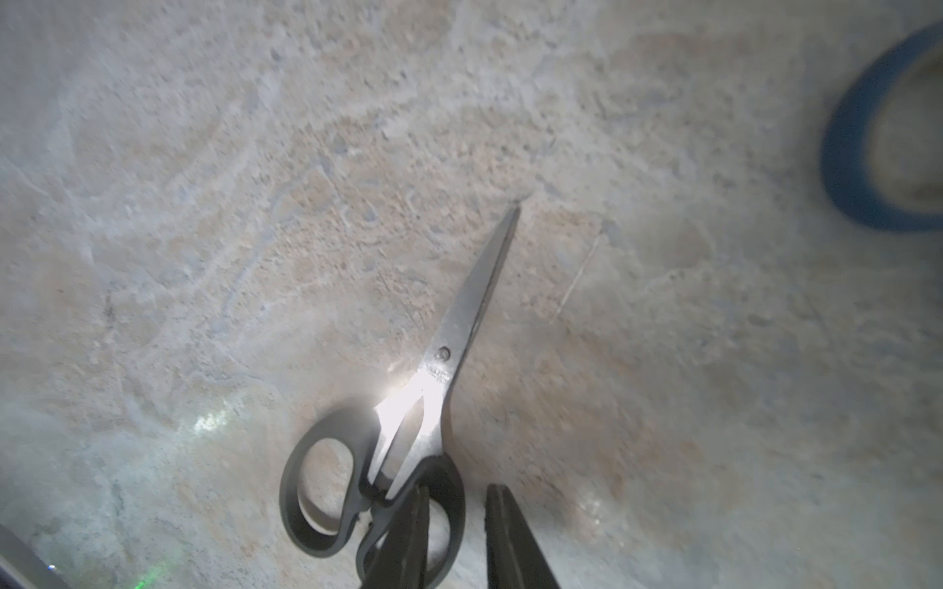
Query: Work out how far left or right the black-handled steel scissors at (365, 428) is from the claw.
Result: Probably 2.8 cm left.
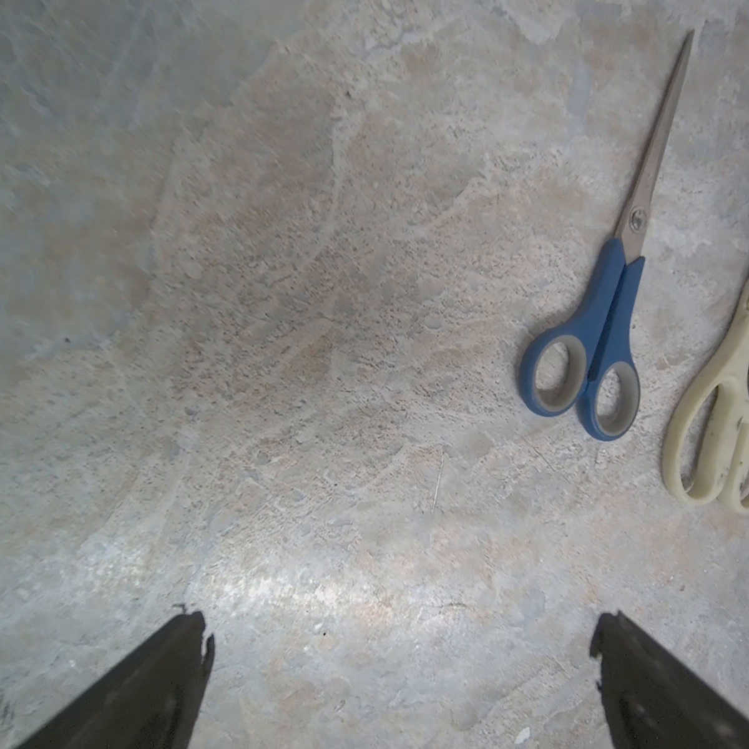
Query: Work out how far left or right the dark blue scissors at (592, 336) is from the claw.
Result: Probably 8.0 cm right.
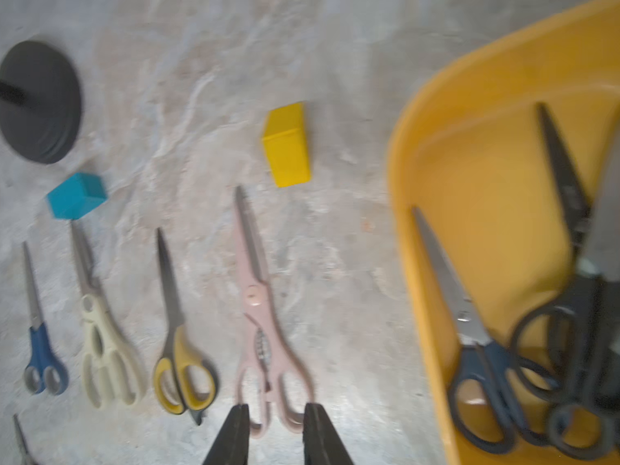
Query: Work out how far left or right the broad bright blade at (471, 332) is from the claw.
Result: Probably 13.2 cm right.
